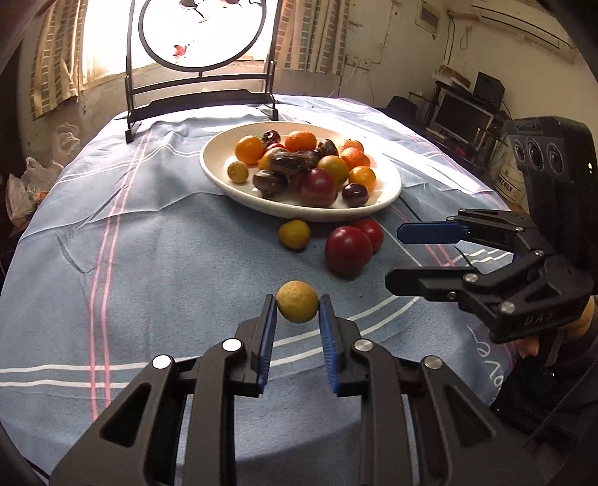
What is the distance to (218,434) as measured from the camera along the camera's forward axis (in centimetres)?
4.0

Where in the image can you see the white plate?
[388, 195]

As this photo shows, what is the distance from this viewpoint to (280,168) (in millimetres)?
211

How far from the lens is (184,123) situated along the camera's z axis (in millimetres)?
413

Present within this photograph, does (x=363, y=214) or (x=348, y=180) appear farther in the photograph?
(x=348, y=180)

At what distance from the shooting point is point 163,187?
0.235m

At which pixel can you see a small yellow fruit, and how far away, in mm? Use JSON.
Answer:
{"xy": [297, 307], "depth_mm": 116}

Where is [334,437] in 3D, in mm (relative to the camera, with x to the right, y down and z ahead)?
(20, 101, 89)

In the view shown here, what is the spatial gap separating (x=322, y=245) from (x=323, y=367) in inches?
4.41

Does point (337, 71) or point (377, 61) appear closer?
point (337, 71)

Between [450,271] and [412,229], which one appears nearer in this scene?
[450,271]

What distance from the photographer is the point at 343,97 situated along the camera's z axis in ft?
3.945

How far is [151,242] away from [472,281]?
0.245 metres

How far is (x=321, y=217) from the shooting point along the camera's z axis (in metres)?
0.195

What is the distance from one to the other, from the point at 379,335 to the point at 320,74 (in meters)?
1.397

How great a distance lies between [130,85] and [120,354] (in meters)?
0.535

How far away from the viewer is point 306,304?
4.61 inches

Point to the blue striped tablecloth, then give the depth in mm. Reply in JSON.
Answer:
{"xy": [149, 261], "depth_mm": 170}

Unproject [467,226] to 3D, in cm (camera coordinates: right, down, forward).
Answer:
(13.4, -1.5, 14.5)

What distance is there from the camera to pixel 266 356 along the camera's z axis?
79 mm
